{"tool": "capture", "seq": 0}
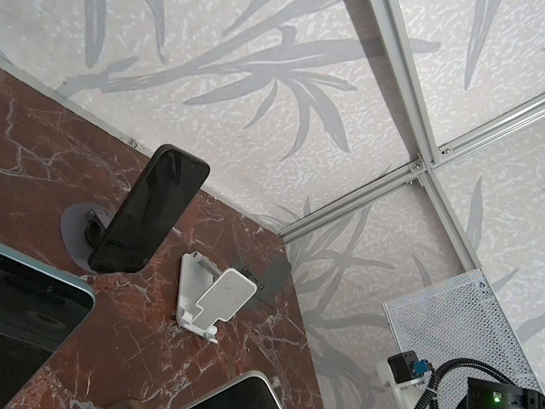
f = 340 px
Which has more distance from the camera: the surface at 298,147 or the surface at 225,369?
the surface at 298,147

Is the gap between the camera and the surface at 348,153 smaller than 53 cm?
no

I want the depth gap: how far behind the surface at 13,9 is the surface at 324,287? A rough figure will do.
47 cm

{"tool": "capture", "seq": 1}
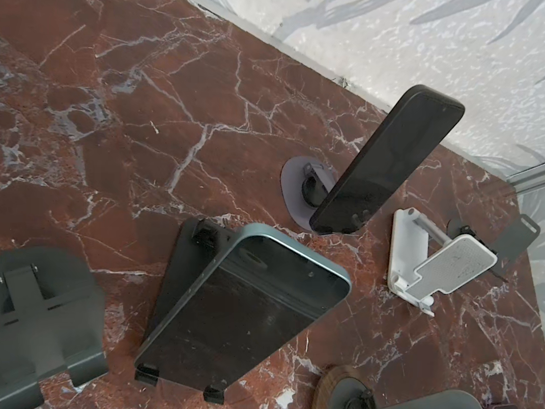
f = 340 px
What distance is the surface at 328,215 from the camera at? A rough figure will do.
33 cm

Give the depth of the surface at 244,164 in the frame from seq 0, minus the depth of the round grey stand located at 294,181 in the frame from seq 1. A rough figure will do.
30 cm

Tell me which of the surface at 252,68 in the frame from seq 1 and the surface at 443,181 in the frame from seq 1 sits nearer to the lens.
the surface at 252,68 in the frame from seq 1

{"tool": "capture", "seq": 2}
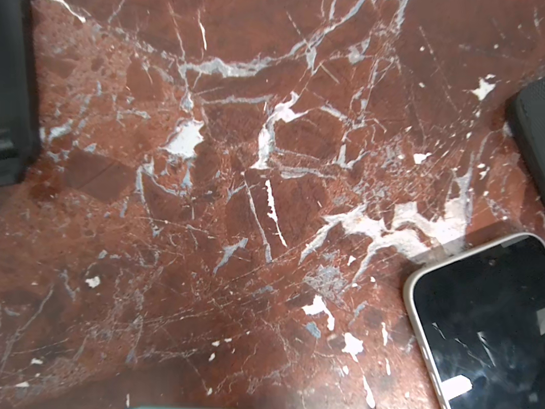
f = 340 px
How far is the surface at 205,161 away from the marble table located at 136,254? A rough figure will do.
5 cm

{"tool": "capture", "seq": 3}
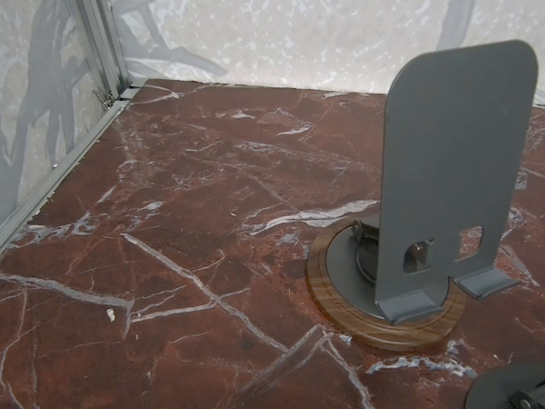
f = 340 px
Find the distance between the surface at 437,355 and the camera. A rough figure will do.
18 cm

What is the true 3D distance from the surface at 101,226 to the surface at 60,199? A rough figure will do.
5 cm

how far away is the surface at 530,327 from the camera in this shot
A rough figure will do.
20 cm

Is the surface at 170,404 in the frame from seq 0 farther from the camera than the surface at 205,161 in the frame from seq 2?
yes

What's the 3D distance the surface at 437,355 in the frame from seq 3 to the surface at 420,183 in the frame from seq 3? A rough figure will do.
10 cm

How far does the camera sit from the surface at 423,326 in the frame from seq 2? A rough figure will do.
16 cm

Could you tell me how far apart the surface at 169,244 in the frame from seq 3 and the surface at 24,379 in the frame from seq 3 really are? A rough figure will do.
11 cm

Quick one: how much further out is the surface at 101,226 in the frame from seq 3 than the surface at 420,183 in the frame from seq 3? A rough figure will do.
10 cm

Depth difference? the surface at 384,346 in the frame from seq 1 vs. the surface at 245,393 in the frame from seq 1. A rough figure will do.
11 cm

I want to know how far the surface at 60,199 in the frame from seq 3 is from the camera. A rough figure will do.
26 cm

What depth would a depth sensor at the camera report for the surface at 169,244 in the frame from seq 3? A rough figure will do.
23 cm

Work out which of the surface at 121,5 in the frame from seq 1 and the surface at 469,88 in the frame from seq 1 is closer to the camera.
the surface at 121,5 in the frame from seq 1

